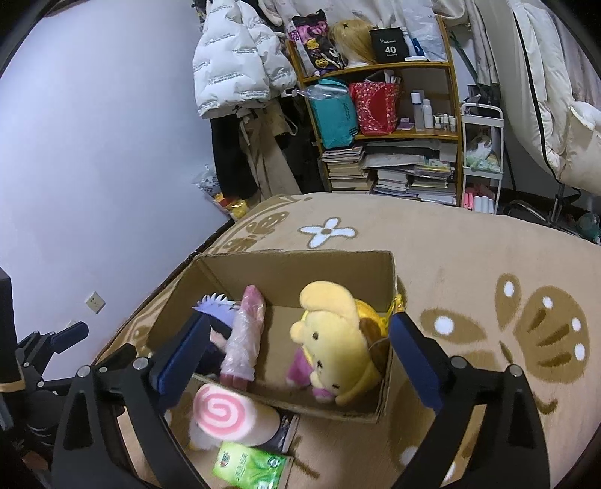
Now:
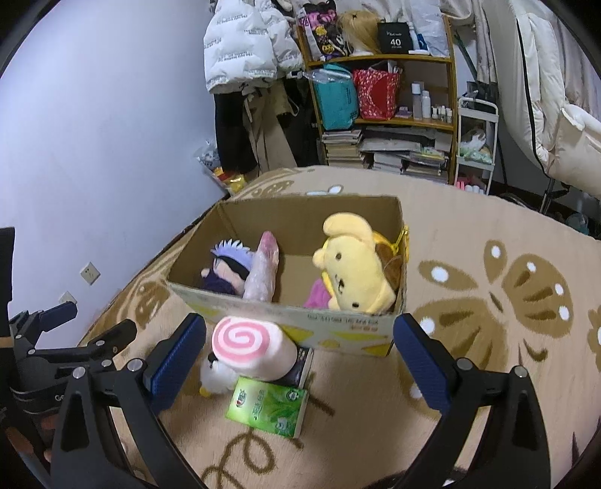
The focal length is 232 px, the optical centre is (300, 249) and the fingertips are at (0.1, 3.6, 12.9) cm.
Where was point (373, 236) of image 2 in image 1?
[357, 310]
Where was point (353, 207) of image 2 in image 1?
[339, 266]
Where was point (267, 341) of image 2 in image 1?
[243, 417]
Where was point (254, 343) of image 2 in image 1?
[230, 417]
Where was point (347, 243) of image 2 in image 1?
[325, 322]
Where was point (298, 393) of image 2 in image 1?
[279, 460]
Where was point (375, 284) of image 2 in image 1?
[356, 368]
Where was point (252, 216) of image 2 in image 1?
[234, 269]
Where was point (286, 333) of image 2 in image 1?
[266, 404]
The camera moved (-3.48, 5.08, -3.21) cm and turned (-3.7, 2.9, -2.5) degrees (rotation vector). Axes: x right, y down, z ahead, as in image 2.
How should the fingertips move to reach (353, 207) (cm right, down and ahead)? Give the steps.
Match in image 1: (339, 266)
Lens distortion: small
Without the rotation = (339, 266) rotated by (3.7, -2.9, 2.5) degrees = (326, 252)
Parallax in y = 252 - 207 = 45 px
Pixels from centre = 252 - 249 = 3 px
Depth = (focal length * move down - pixels from centre * move ahead) / parallax = (232 * 5.08 - 3 * (-3.21)) / 45 = (1178.56 - (-9.63)) / 45 = 1188.19 / 45 = 26.4 cm
Right of the camera ≈ 6.2 cm
Down from the camera ≈ -4.9 cm
From the fingertips = (right, down, depth) - fingertips = (6.2, -4.9, 26.4) - (0.1, 3.6, 12.9) = (6.1, -8.5, 13.5) cm
Between the fingers? no
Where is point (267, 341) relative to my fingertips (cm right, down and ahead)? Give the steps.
Match in image 1: (243, 417)
Lens distortion: too large to triangulate
Depth ≈ 19.8 cm
Right of the camera ≈ -2.9 cm
Down from the camera ≈ 8.3 cm
From the fingertips = (right, down, depth) - fingertips = (-2.9, 8.3, 19.8) - (0.1, 3.6, 12.9) = (-3.0, 4.7, 6.9) cm
Between the fingers? no
